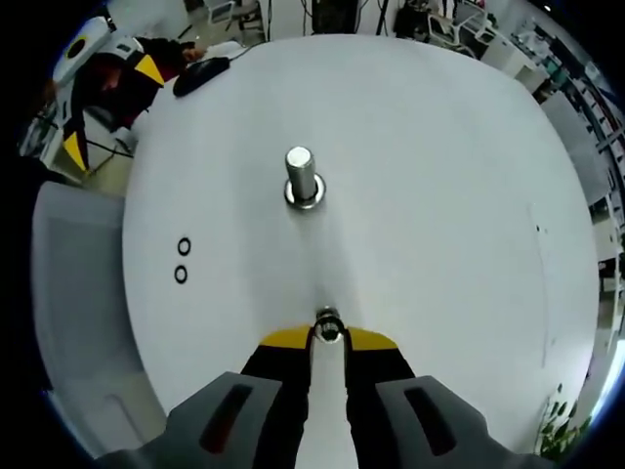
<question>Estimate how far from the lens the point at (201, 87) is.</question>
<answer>around 0.230 m</answer>
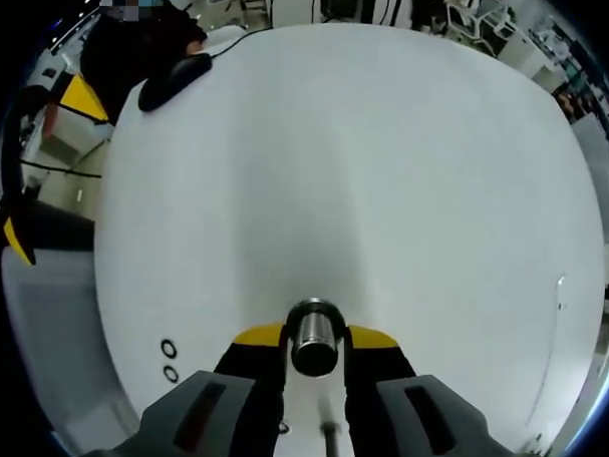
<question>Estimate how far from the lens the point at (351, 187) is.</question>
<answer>around 0.152 m</answer>
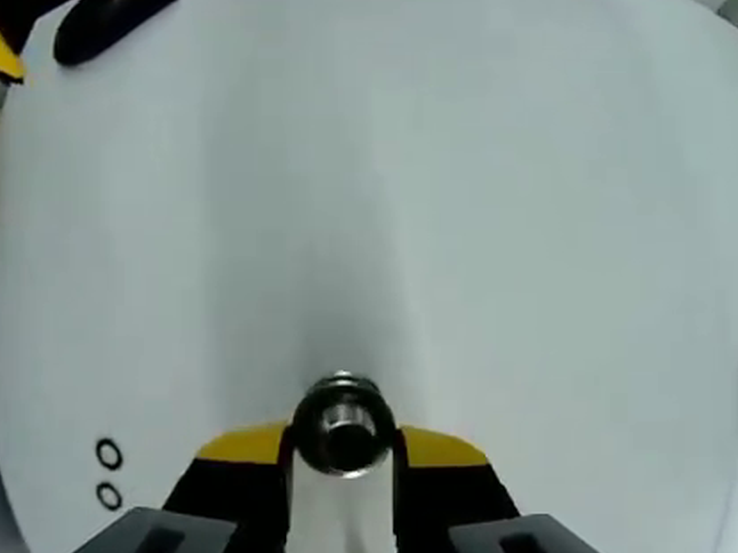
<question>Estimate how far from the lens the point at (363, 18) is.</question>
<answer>around 0.203 m</answer>
